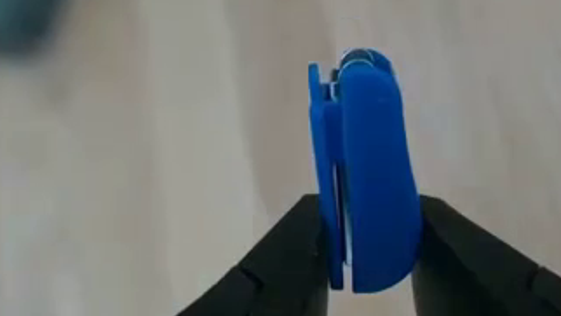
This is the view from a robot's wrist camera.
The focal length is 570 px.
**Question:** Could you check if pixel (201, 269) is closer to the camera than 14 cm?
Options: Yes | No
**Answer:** No

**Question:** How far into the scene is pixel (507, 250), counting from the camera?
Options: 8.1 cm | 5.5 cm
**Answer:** 8.1 cm

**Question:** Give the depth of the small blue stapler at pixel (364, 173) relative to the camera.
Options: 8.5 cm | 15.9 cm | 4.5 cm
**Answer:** 8.5 cm

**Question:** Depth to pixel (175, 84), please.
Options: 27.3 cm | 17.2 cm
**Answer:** 27.3 cm

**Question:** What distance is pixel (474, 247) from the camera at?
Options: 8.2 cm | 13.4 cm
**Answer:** 8.2 cm

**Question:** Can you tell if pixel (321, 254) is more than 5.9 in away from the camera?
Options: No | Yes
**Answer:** No

